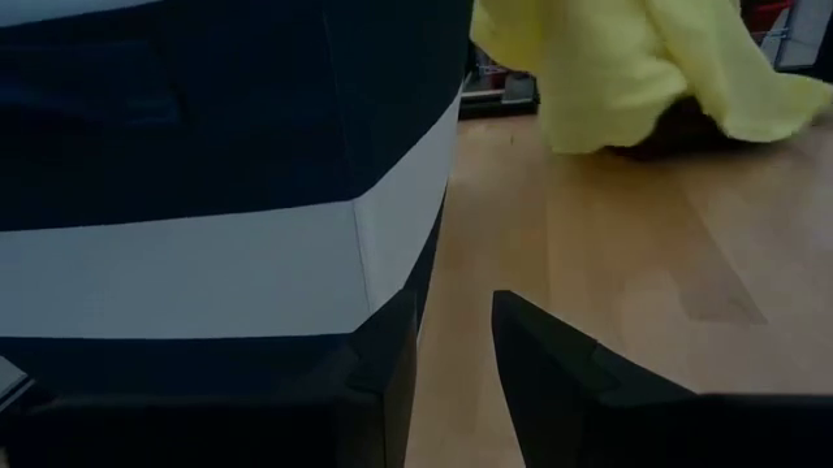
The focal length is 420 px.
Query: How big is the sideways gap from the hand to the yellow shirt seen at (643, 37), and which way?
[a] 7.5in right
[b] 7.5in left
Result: a
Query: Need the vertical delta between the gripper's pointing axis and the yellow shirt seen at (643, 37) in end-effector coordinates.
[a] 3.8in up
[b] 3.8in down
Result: a
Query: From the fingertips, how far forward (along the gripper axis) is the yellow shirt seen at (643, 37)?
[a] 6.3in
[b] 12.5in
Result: b
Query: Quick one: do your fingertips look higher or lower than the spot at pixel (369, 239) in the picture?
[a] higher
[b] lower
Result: b
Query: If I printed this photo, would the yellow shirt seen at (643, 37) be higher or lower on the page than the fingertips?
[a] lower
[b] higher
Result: b
